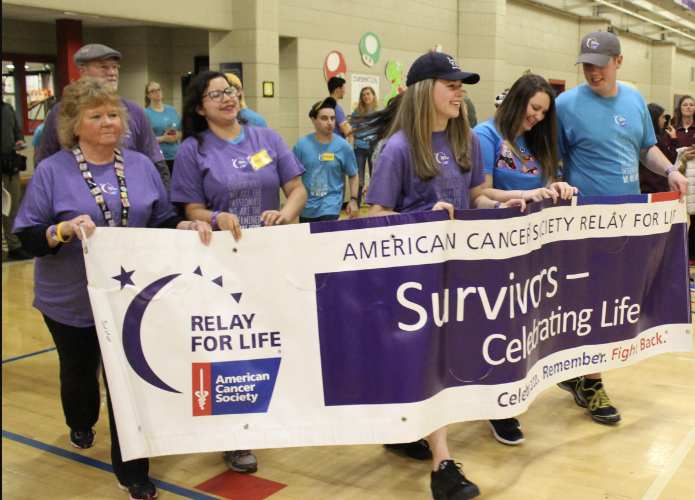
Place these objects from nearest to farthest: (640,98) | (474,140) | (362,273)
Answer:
(362,273) → (474,140) → (640,98)

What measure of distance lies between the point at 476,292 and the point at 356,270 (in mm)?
432

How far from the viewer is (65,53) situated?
838cm

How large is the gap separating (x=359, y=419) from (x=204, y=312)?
63cm

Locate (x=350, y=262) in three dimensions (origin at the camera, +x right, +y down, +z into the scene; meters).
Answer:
(0.01, 0.04, 2.21)

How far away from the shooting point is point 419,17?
11797mm

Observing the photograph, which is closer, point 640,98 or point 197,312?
point 197,312

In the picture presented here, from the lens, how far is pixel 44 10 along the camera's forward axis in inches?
281

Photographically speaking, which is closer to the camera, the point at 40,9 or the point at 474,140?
the point at 474,140

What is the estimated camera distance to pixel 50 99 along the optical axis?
32.6 feet

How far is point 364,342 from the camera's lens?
2215 mm

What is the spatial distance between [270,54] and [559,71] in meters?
9.78

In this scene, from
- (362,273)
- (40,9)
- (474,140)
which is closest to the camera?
(362,273)

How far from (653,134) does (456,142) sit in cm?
131

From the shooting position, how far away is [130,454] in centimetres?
216

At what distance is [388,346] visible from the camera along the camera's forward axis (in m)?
2.20

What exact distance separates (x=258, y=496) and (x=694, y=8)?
66.1ft

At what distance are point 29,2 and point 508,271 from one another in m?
6.07

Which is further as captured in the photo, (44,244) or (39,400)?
(39,400)

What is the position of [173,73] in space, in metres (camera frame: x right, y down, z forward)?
(-2.67, -2.70, 10.26)

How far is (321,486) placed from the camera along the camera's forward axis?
7.93 ft

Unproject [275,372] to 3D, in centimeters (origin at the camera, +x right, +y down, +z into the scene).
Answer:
(-24, 41, 224)

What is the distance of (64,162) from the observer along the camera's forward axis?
2.33 metres
